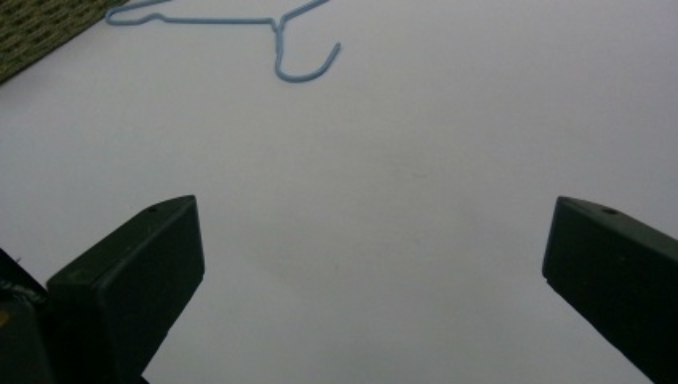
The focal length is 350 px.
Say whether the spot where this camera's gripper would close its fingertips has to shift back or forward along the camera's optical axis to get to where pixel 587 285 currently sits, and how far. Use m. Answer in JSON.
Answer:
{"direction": "back", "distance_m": 0.033}

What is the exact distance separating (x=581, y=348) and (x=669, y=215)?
0.093 m

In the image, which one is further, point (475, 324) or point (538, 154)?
point (538, 154)

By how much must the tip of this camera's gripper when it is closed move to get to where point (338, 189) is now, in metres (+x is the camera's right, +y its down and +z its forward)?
(-0.009, -0.008, 0.115)

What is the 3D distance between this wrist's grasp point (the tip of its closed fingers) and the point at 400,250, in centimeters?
9.3

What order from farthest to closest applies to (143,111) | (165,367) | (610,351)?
(143,111) > (165,367) > (610,351)

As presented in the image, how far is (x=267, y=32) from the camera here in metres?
0.337

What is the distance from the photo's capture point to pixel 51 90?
1.092 ft

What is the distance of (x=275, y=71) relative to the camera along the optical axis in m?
0.302

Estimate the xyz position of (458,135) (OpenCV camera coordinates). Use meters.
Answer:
(0.082, -0.038, 0.237)

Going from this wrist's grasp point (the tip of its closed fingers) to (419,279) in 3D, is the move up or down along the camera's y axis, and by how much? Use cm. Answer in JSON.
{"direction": "down", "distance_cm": 4.1}

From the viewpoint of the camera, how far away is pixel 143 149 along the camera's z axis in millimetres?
273

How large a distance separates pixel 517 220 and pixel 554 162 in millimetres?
50

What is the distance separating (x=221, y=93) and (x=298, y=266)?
0.176 metres

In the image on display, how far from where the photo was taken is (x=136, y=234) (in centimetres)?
7.0

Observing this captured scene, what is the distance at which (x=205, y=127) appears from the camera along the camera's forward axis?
0.911 ft

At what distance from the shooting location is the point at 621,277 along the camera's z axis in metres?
0.072

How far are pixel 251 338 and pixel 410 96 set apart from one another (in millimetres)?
196

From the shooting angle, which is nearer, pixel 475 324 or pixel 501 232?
pixel 475 324

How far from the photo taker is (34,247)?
236 mm

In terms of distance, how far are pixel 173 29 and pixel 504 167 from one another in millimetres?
352

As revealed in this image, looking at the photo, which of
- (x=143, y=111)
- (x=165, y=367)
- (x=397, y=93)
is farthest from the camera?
(x=143, y=111)

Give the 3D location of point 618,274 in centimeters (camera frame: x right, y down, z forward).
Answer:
(5.9, 1.7, 7.2)

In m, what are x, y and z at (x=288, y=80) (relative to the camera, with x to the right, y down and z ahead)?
(-0.042, -0.093, 0.292)

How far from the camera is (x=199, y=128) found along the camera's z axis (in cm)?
27.7
